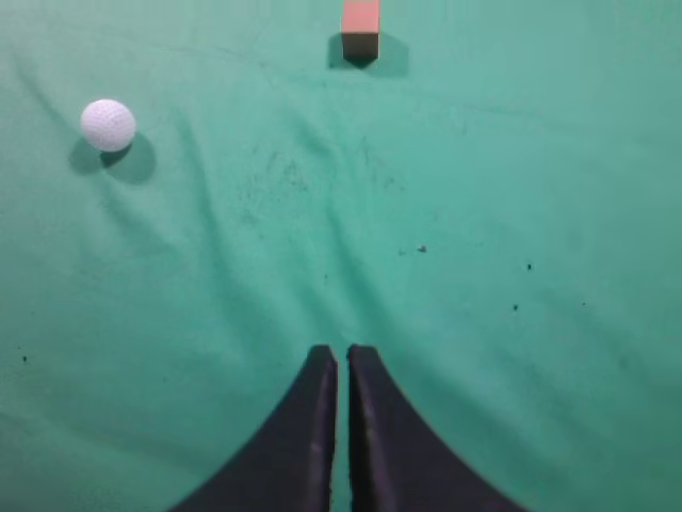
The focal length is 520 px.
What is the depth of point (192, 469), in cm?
34.1
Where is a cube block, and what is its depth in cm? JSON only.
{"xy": [360, 29], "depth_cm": 42.3}
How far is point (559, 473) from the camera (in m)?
0.327
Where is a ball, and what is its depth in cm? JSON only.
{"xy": [108, 124], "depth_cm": 39.7}
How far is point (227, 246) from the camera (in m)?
0.393
